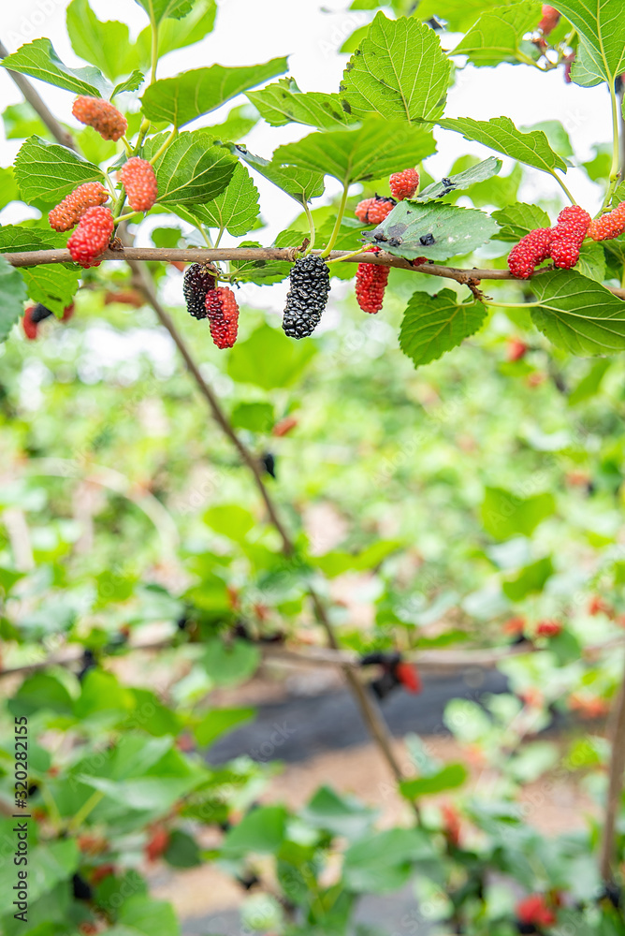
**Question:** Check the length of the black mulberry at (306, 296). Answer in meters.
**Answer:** The longest visible dimension of the black mulberry at (306, 296) is 0.03 metres.

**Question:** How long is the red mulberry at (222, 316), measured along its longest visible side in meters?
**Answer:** The physical length of the red mulberry at (222, 316) comes to roughly 0.02 metres.

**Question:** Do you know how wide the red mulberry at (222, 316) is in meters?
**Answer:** For the red mulberry at (222, 316), the width is 0.01 metres.

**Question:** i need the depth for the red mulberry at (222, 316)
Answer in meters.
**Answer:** The picture puts the red mulberry at (222, 316) at a depth of 0.29 metres.

